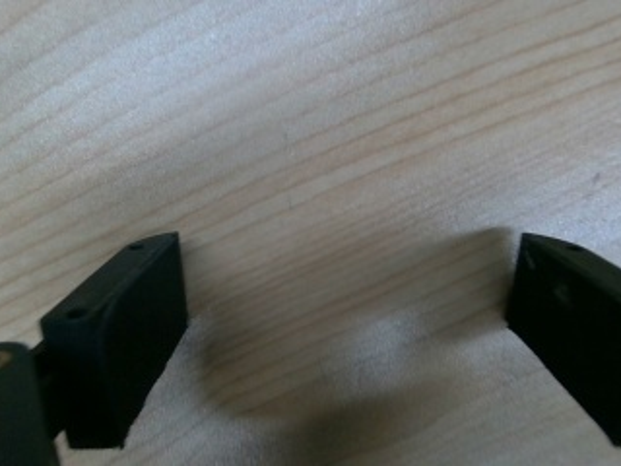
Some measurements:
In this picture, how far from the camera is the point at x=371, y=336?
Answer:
103mm.
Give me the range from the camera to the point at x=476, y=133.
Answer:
99mm.
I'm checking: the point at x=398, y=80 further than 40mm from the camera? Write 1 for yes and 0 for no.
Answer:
1
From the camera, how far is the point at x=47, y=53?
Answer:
96mm.
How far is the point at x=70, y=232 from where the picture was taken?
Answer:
100mm.
